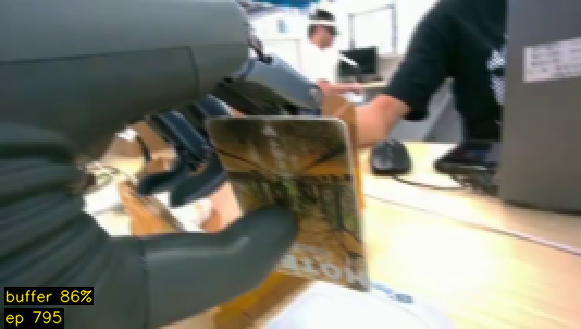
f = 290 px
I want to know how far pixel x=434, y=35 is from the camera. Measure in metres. Maybe 0.523 m.
